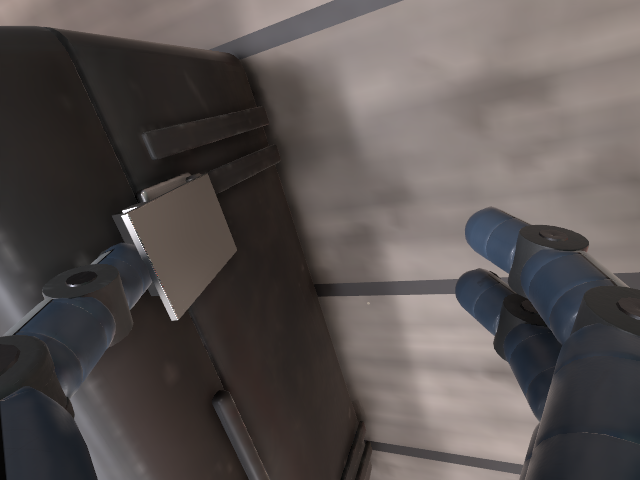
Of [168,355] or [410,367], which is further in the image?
[410,367]

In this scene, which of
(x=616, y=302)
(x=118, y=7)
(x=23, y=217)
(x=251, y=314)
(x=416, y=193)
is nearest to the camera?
(x=616, y=302)

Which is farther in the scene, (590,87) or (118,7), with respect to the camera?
(118,7)

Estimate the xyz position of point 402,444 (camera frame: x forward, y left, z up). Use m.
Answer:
(0.334, -0.075, -0.185)

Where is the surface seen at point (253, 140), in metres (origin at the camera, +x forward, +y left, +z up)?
(0.237, 0.043, 0.064)

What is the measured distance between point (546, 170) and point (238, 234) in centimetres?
17.4

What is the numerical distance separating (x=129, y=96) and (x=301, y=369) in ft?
0.63

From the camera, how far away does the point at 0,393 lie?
0.07 metres

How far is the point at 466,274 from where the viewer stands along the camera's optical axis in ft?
0.42

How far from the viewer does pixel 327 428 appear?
0.918ft

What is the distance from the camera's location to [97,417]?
0.13 metres

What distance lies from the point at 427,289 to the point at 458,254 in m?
0.04

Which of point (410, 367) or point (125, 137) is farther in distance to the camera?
point (410, 367)

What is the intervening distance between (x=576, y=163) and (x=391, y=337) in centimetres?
16.9

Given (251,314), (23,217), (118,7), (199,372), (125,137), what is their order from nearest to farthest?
1. (23,217)
2. (125,137)
3. (199,372)
4. (251,314)
5. (118,7)

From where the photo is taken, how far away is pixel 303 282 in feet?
0.90

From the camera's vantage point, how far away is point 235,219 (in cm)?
20.8

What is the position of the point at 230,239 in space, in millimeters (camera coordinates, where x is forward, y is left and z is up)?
(179, 43, 0)

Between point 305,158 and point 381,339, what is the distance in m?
0.15

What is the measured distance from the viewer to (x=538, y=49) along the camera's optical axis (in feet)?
0.60

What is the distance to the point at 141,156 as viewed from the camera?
6.09 inches

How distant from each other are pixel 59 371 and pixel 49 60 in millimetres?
107

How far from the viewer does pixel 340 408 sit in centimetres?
30.7
